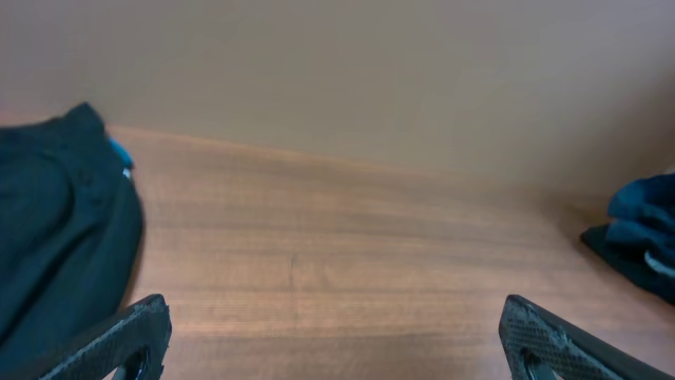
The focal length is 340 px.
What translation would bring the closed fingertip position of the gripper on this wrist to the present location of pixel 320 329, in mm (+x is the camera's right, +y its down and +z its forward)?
(-16, 93, 217)

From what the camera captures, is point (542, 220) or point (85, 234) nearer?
point (85, 234)

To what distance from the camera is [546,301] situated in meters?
0.434

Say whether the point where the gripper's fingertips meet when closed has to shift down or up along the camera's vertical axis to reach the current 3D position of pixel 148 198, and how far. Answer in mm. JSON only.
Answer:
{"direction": "up", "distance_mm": 24}

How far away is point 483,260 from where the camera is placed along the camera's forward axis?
1.574 feet

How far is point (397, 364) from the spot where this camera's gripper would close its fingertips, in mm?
244

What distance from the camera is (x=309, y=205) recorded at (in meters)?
0.485

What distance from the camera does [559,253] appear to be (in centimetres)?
55.3

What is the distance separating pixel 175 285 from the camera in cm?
31.2

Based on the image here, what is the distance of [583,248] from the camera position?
1.942 feet

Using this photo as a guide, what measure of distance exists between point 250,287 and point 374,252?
0.164m

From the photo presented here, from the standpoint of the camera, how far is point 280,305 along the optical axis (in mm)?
324

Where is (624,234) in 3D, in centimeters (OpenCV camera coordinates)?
(45.8, 7.0, 54.1)

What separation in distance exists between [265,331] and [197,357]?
57 millimetres

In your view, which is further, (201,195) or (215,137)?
(215,137)

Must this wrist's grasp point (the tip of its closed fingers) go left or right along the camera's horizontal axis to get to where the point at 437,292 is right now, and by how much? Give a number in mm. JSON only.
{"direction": "right", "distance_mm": 116}

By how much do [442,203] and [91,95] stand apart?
0.581 m

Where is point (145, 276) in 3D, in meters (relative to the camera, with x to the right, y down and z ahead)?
(-0.177, 0.078, 0.311)

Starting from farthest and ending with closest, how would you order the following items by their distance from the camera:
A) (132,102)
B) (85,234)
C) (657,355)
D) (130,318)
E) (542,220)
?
(542,220), (132,102), (657,355), (85,234), (130,318)

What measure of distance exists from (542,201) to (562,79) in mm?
249

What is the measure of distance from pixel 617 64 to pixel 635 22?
7.4 cm

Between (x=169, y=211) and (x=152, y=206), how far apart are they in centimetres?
2.1

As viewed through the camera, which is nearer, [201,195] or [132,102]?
[201,195]

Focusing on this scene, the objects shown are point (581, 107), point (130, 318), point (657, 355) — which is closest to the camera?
point (130, 318)

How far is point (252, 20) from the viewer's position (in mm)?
491

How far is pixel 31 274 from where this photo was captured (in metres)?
0.256

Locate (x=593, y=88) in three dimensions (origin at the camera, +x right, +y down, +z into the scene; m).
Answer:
(0.510, -0.206, 0.678)
